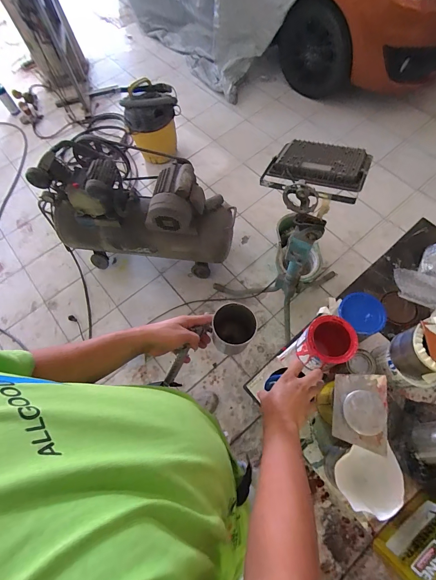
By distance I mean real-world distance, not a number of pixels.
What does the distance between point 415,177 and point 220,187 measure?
4.281 feet

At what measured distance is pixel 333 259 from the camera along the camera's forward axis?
1710 mm

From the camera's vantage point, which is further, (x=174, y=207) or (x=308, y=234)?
(x=174, y=207)

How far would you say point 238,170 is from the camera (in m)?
2.016

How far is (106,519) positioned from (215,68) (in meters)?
2.902

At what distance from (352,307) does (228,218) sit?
2.623 feet

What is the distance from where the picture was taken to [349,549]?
1179 mm

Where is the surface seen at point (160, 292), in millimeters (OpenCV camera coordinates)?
(-331, 13, 1690)

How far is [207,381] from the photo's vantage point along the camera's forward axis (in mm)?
1465

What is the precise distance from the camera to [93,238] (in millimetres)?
1483

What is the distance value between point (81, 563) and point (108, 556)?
17mm

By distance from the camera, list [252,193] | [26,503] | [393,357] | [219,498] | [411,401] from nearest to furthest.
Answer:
[26,503] → [219,498] → [393,357] → [411,401] → [252,193]

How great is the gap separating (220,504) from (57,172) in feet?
4.301

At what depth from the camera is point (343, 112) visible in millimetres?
2218

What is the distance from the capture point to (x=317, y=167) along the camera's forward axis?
82.6 cm

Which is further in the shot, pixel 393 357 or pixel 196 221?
pixel 196 221

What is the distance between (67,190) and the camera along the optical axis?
1241mm

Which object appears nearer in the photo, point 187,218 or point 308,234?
point 308,234

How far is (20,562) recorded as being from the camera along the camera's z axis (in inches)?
6.58

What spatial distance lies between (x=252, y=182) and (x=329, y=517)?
72.71 inches

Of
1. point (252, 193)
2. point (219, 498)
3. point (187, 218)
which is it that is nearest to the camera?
point (219, 498)

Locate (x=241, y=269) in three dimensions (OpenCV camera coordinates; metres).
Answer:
(0.137, -0.120, 1.696)

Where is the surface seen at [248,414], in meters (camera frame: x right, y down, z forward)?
(0.147, 0.597, 1.404)
